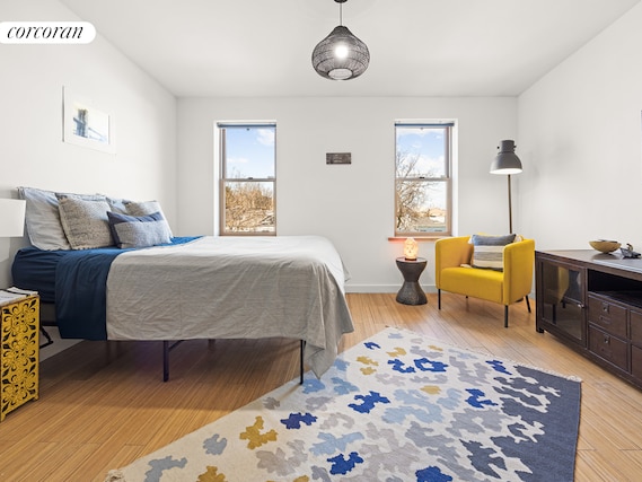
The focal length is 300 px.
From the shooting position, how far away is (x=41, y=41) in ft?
7.40

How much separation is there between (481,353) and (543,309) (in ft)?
2.87

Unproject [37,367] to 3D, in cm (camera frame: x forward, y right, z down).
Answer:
(174, -155, 69)

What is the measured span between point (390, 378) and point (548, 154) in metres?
3.27

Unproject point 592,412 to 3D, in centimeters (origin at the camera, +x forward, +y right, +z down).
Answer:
(154, 143, 90)

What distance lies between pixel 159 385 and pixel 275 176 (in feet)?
9.70

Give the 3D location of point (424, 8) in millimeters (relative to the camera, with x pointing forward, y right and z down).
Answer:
(2421, 844, -1879)

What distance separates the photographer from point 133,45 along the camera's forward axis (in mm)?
3077

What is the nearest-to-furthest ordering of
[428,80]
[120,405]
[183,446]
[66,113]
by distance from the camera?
[183,446], [120,405], [66,113], [428,80]

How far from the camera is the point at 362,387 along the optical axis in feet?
5.95

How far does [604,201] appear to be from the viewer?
2.66 meters

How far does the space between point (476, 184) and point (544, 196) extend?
0.82 metres

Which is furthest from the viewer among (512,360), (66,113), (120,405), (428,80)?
(428,80)

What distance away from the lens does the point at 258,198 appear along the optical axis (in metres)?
4.40

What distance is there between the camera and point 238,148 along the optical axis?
14.5ft

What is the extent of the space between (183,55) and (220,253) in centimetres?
252

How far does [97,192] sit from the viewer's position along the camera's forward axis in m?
2.88

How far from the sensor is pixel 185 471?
1.23 m

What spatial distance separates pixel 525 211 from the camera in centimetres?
388

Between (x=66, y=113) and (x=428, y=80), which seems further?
(x=428, y=80)

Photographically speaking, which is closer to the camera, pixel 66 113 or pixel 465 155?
pixel 66 113

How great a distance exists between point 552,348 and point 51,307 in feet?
11.7
